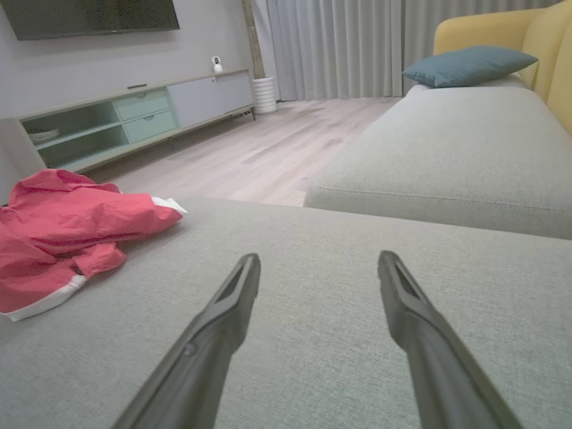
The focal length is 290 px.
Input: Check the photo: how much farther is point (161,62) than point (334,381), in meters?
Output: 2.52 m.
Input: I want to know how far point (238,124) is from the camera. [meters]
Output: 3.23 m.
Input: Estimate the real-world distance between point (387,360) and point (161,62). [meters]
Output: 3.10 m.
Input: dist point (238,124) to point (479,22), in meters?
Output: 2.29 m.
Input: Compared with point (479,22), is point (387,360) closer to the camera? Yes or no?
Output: Yes.
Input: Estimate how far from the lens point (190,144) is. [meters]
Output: 2.72 m.
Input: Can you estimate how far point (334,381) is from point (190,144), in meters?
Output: 2.77 m.
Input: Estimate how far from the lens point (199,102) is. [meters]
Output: 2.64 m.
